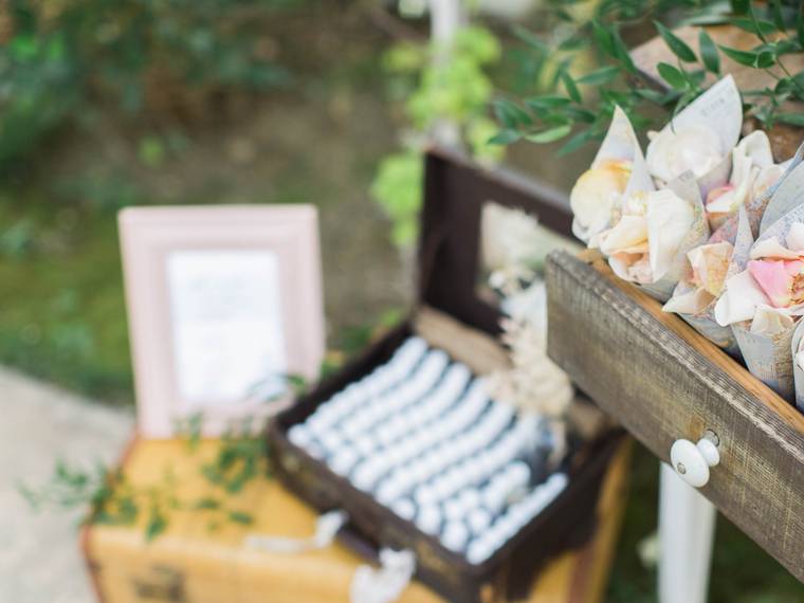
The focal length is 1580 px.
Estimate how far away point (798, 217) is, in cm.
107.8
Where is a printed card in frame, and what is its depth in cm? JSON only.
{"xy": [219, 309], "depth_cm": 167.6}
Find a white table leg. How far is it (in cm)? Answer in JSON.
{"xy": [682, 561], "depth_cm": 147.6}
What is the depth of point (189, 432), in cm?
164.2
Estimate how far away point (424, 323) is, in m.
1.632
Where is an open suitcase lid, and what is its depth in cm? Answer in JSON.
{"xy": [460, 242], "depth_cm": 158.2}
